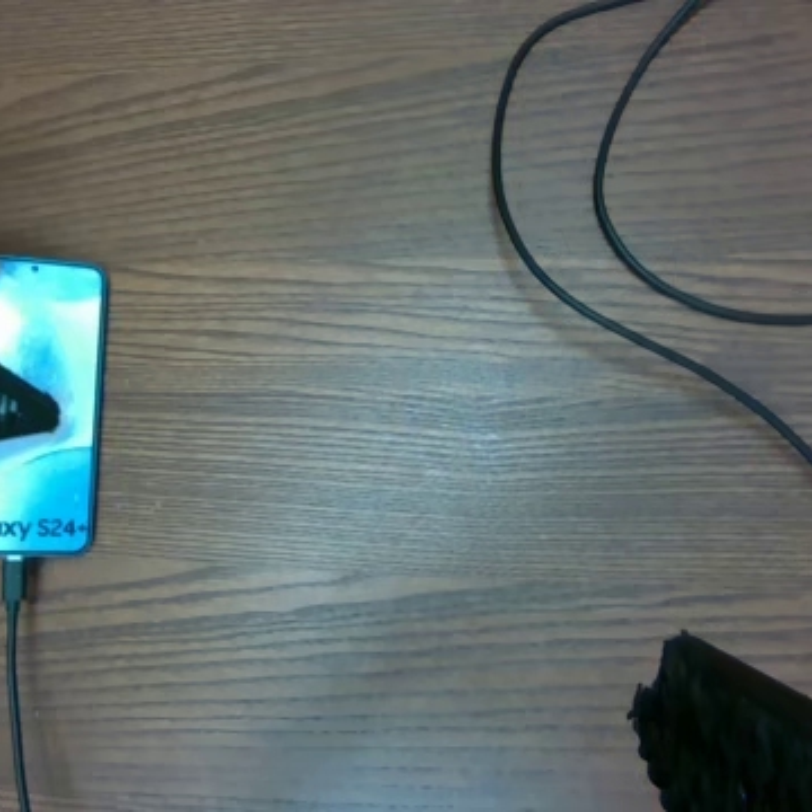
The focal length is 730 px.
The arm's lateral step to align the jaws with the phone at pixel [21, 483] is 5.9 inches left.
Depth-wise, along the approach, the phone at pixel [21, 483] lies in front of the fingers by 10.2 inches.
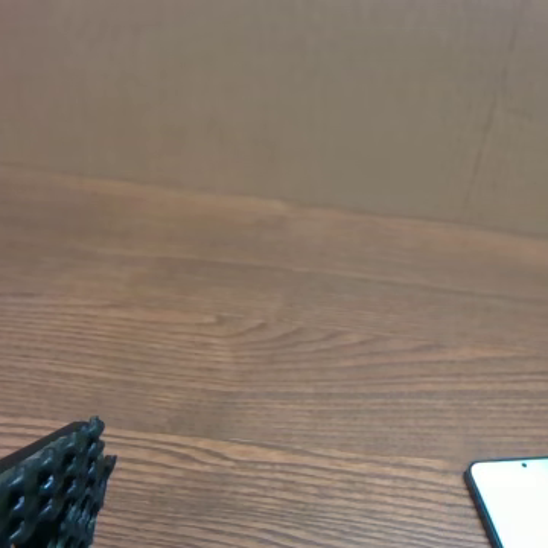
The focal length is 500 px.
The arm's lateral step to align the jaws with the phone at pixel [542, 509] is 4.6 inches right.
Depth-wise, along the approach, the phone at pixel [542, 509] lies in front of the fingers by 4.9 inches.
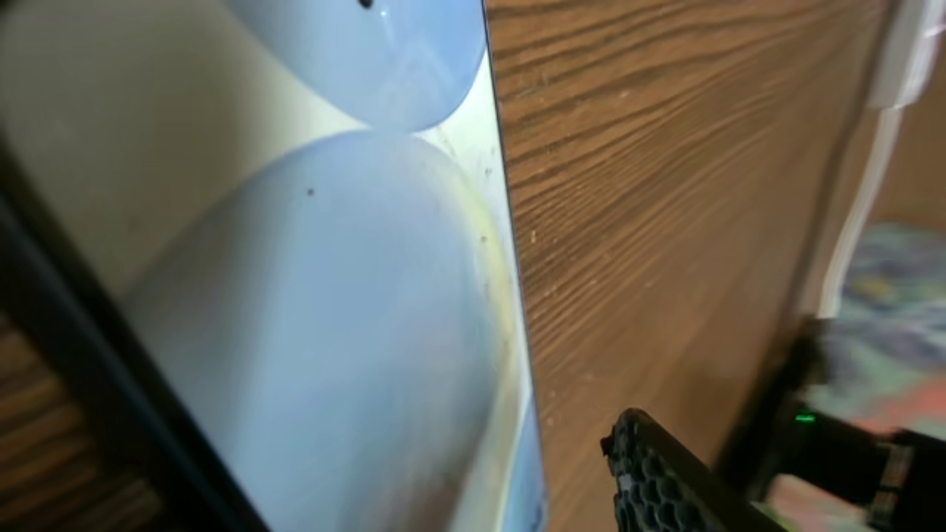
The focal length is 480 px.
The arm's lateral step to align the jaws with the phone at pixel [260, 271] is 1.2 inches left.
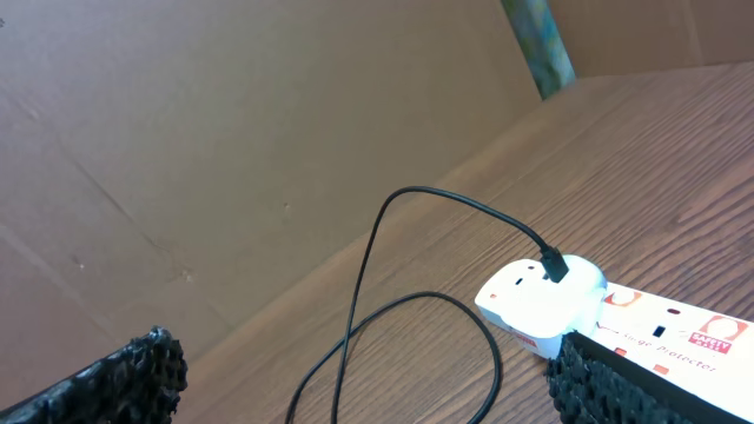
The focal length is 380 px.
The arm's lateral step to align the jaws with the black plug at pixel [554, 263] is 4.7 inches right.
